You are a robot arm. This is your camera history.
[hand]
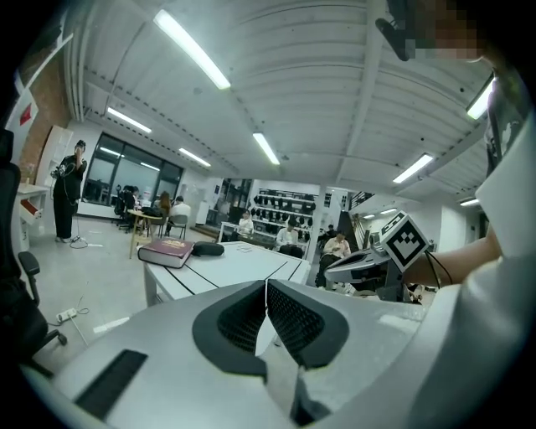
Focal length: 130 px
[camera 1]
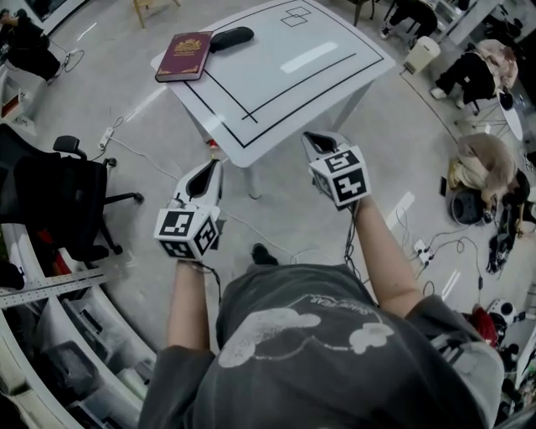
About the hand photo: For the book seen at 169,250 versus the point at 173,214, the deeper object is the point at 173,214.
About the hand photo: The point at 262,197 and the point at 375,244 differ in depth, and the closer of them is the point at 375,244.
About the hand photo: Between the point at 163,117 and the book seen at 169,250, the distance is 3.67 meters.
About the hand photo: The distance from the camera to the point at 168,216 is 2.65 meters.
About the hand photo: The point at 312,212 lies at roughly 3.61 meters from the camera.
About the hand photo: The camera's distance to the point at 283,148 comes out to 3.05 meters.
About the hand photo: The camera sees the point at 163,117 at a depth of 2.08 meters.
